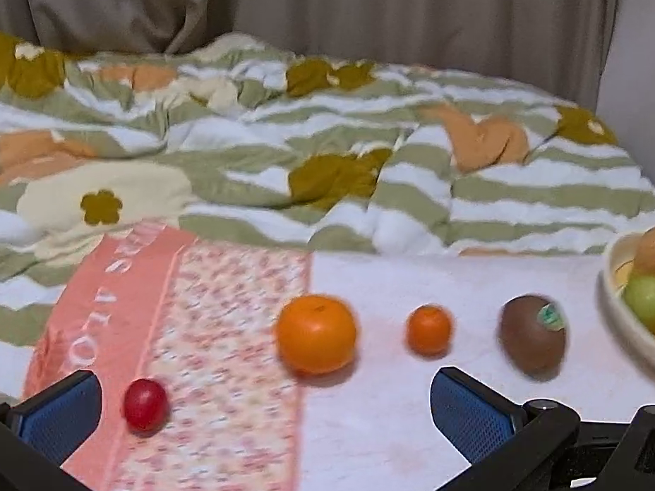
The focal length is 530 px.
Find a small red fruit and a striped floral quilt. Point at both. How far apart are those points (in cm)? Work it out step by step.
Small red fruit: at (145, 404), depth ~ 31.5 cm
Striped floral quilt: at (267, 159), depth ~ 90.5 cm
Gap across the image ~ 27.2 cm
Depth gap = 90.5 - 31.5 = 59.0 cm
Total distance = sqrt(gap across the image**2 + depth gap**2) = sqrt(27.2**2 + 59.0**2) = 65.0 cm
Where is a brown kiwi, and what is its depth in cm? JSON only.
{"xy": [533, 334], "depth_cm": 33.9}
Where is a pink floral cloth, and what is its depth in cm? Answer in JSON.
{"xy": [196, 399], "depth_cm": 34.2}
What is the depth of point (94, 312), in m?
0.387
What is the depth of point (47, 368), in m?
0.335
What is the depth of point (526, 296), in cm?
36.1
